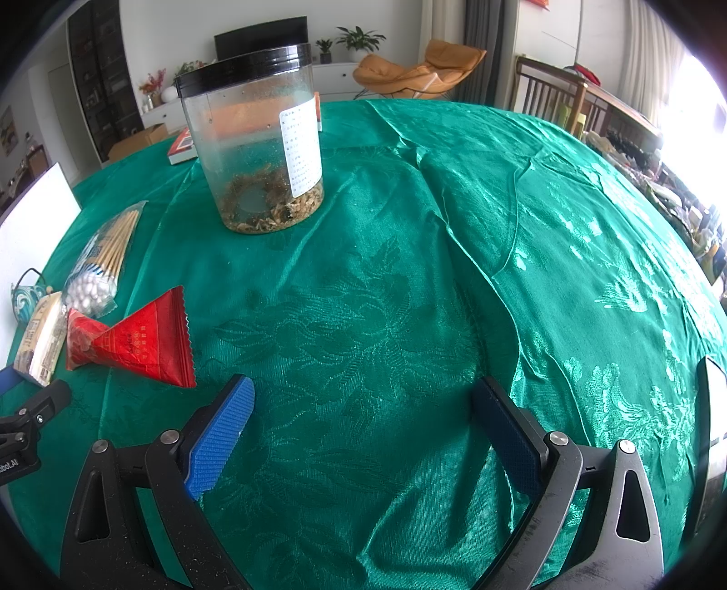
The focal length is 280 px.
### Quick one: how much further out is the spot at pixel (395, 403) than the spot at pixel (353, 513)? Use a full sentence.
The distance from the camera to the spot at pixel (395, 403) exceeds that to the spot at pixel (353, 513) by 27 millimeters.

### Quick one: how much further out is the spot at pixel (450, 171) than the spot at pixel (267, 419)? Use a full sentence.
The distance from the camera to the spot at pixel (450, 171) exceeds that to the spot at pixel (267, 419) by 114 millimeters.

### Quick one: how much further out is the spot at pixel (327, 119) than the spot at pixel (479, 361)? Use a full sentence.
The distance from the camera to the spot at pixel (327, 119) exceeds that to the spot at pixel (479, 361) by 206 millimeters.

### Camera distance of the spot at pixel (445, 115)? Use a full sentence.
Relative to the camera, the spot at pixel (445, 115) sits at a depth of 347 millimeters.

